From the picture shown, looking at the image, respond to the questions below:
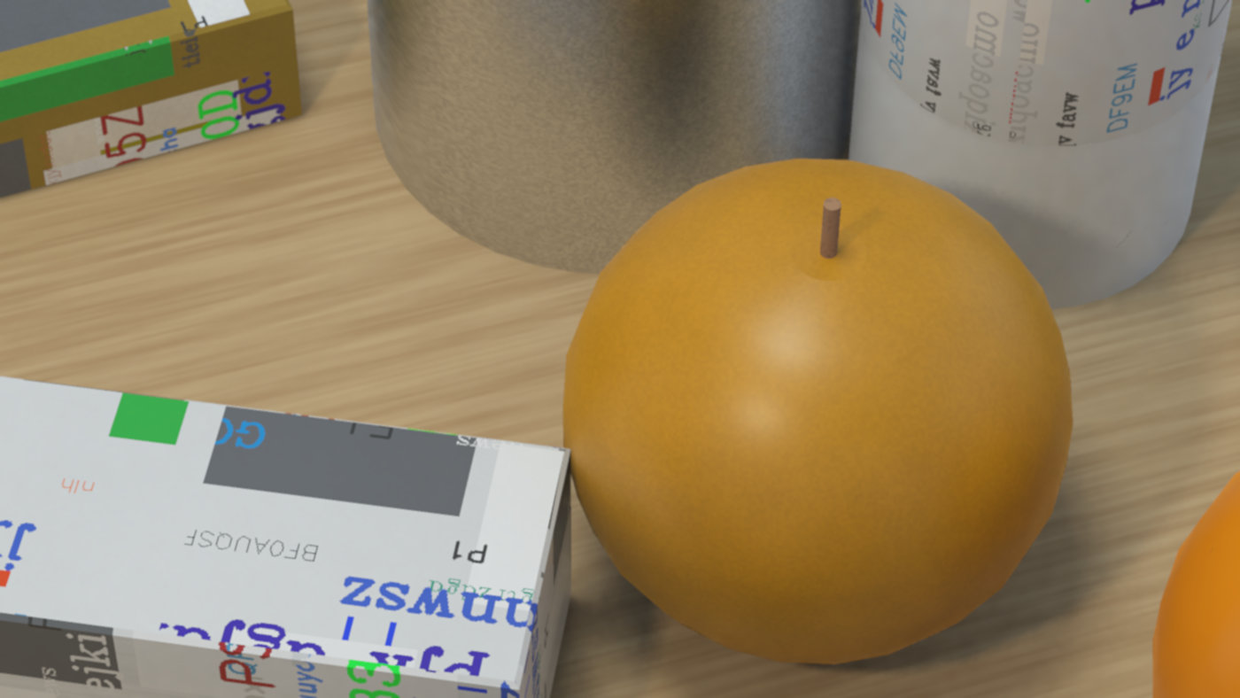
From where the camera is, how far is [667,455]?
1.645 ft

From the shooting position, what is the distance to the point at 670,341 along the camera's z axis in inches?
19.79

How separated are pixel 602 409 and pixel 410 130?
0.102m

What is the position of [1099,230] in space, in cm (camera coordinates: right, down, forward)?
(7.9, -2.0, 57.9)

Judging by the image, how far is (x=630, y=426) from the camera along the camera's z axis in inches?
19.91

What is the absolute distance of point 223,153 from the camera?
614mm

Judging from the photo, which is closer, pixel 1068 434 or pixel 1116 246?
pixel 1068 434

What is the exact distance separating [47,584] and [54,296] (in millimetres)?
97

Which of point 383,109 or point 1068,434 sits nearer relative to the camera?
point 1068,434

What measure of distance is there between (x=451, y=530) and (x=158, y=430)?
48mm

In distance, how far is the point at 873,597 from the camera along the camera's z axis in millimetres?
505

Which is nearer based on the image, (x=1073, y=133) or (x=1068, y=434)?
(x=1068, y=434)

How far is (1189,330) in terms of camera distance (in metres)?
0.589

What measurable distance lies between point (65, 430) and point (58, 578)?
2.8 centimetres

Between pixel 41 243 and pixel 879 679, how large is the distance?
16.6 centimetres

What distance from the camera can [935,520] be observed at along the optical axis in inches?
19.67

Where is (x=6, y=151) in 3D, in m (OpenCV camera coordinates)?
(-0.105, -0.034, 0.599)

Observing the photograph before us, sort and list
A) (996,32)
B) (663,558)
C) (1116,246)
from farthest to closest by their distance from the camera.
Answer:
1. (1116,246)
2. (996,32)
3. (663,558)

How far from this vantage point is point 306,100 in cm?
62.3

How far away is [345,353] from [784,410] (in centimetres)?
11.4

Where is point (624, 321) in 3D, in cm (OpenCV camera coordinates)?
(0.1, -0.4, 51.1)

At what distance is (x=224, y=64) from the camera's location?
60.3 centimetres

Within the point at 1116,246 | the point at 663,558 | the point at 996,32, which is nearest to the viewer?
the point at 663,558
